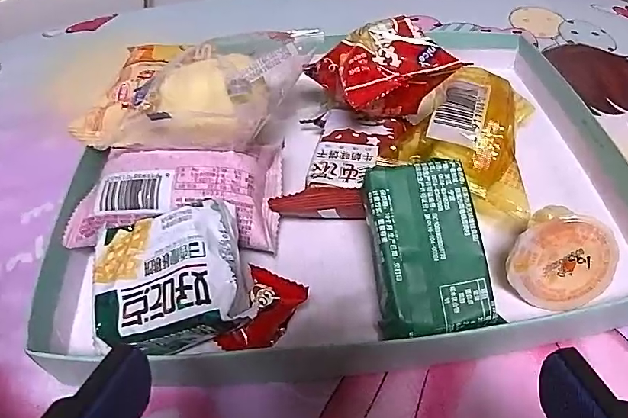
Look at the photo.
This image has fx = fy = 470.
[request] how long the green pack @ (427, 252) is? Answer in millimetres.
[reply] 69 millimetres
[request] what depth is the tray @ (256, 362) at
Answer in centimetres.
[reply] 16.5 centimetres
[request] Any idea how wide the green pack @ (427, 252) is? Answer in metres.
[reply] 0.044 metres
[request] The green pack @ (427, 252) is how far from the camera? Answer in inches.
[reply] 7.0 inches
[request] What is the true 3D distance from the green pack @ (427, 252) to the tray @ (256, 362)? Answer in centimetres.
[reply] 7.7 centimetres
